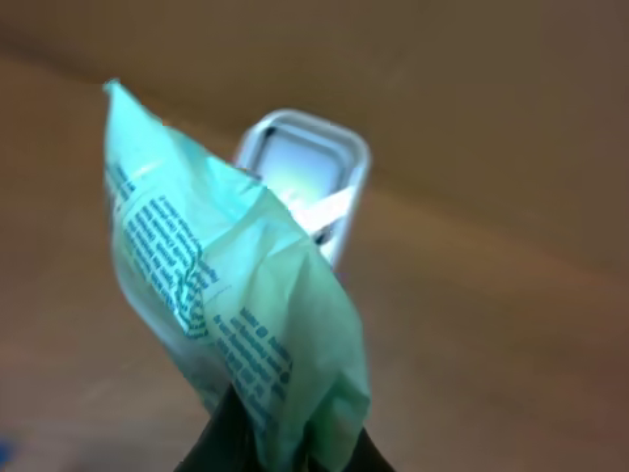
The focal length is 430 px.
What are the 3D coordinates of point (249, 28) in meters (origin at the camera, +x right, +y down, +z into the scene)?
(-0.052, -0.164, 0.331)

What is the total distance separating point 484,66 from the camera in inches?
12.47

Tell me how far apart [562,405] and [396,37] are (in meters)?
0.319

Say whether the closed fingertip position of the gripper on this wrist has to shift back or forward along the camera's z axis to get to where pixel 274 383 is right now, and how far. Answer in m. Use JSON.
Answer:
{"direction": "back", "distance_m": 0.023}

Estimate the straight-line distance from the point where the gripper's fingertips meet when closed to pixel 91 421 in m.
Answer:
0.239

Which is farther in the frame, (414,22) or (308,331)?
(414,22)

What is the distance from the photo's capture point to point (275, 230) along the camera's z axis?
0.085 metres

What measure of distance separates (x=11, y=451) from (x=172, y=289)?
10.39 inches

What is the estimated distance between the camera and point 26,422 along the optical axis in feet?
0.848

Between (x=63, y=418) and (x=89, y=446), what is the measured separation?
2.5cm

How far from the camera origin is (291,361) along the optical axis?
2.87 inches

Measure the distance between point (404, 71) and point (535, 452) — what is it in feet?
1.011

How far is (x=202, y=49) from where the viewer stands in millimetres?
357

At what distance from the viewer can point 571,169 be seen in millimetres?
379

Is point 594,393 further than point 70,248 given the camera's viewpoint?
Yes

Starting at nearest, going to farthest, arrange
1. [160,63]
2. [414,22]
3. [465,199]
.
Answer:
[414,22] < [160,63] < [465,199]

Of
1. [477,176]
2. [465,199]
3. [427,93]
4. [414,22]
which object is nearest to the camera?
[414,22]

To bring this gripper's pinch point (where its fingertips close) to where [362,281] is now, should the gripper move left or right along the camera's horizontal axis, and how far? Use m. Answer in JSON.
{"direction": "right", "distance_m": 0.047}

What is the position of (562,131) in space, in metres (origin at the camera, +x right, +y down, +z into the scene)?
(0.196, -0.083, 0.350)

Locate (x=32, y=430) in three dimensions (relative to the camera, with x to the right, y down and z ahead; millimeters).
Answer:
(-180, 124, 257)

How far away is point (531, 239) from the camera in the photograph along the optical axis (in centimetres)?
43.5

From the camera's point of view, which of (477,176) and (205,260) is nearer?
(205,260)

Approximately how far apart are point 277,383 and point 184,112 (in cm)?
38.6

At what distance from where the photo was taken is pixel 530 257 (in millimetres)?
423

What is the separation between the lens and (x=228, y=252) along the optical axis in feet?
0.265

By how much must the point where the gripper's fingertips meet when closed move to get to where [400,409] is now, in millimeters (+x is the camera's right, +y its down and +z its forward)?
(71, 96, 229)

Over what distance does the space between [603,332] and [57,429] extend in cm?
45.1
